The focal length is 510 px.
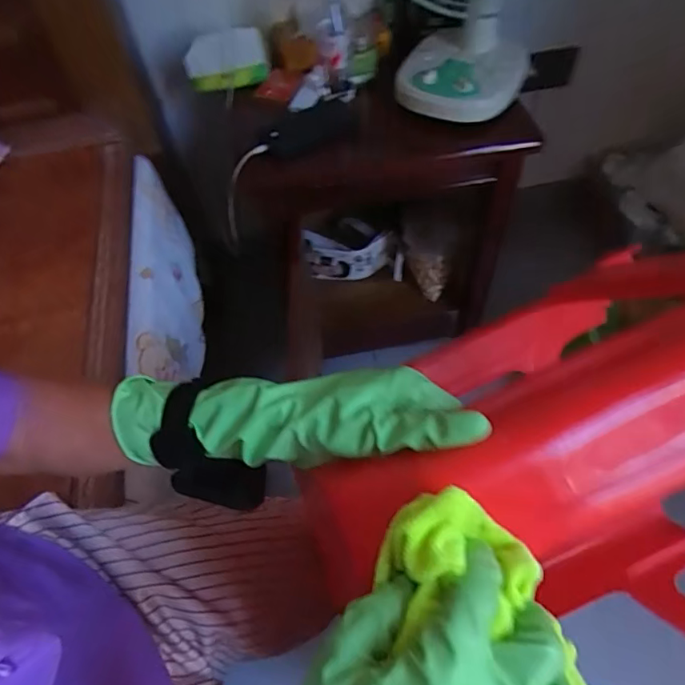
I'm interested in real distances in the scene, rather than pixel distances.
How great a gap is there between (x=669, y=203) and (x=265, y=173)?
101.3 centimetres

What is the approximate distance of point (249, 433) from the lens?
318 mm

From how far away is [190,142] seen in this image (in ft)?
3.499

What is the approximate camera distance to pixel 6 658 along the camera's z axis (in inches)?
9.75

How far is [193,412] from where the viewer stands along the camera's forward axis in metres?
0.334

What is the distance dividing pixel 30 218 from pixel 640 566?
1040mm

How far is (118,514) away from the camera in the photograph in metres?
0.459

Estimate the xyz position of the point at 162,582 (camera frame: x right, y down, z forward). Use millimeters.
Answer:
(-149, 199, 424)

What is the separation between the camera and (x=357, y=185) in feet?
2.639

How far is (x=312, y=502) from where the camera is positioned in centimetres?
53.8

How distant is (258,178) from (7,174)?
44.1 centimetres

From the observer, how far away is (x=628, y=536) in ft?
2.124

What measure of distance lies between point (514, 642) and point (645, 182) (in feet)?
4.357

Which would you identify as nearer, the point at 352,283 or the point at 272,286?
the point at 272,286

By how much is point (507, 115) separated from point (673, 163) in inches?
23.93

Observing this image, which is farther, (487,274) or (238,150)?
(487,274)

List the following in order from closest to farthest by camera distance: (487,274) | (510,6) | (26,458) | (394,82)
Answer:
1. (26,458)
2. (510,6)
3. (394,82)
4. (487,274)

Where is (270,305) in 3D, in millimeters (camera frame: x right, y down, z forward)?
(-151, -78, 1078)

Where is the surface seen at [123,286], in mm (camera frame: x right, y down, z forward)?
(-312, -81, 730)

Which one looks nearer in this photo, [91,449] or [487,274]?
[91,449]

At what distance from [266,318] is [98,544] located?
0.721 metres

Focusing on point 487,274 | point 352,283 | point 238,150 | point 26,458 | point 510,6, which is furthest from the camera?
point 352,283

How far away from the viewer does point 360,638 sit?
0.222 m
